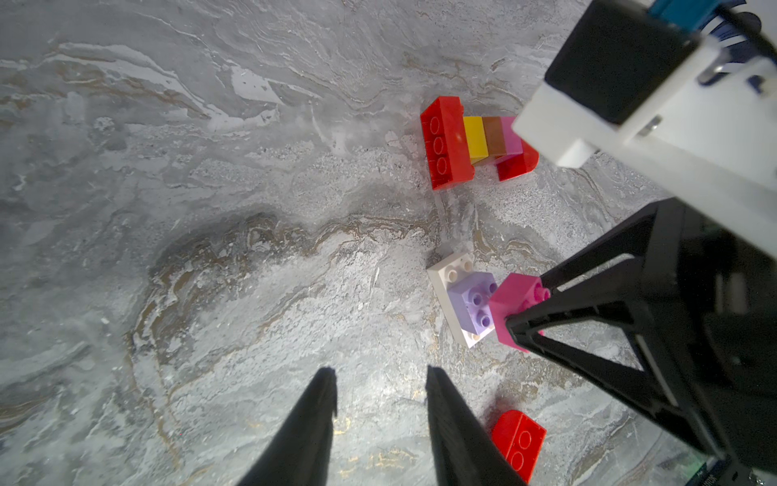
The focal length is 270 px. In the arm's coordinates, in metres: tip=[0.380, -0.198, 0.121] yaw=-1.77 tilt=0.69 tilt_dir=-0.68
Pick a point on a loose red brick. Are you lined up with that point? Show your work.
Loose red brick: at (519, 441)
Where the gripper would land if lowered vertically: (328, 324)
Error right in the picture ≈ 0.155 m
Error up in the picture ≈ -0.093 m
Picture right, in the arm's axes = (cos(yaw), sin(yaw)) = (cos(-1.77), sin(-1.77)) = (-0.198, -0.980)
Picture up, in the arm's axes = (-sin(yaw), cos(yaw)) = (0.980, -0.198)
Move = error right × picture right + error up × picture up = 0.155 × (-0.198, -0.980) + (-0.093) × (0.980, -0.198) = (-0.122, -0.133) m
New position = tip + move = (0.380, -0.198) + (-0.122, -0.133) = (0.258, -0.331) m
Distance to move = √((-0.122)² + (-0.133)²) = 0.180 m
Lined up (within 0.02 m)? 0.180 ≥ 0.02, so no
